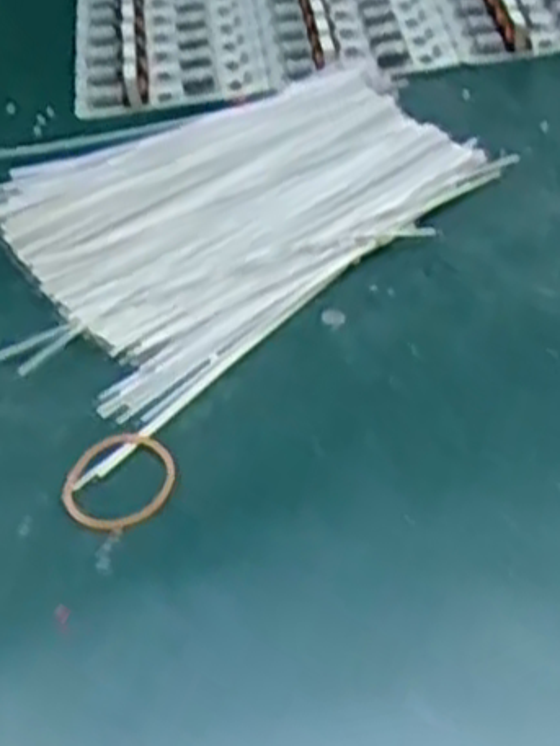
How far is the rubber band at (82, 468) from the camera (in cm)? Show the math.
Edge pixels: (62, 485), (176, 484)
Real size ≈ 3.1 cm
Size in pixels = sqrt((176 - 62)^2 + (485 - 484)^2) = 114 px
Focal length ≈ 1130 px
Depth = focal length * real size / size in pixels = 1130 * 3.1 / 114 = 30.7 cm
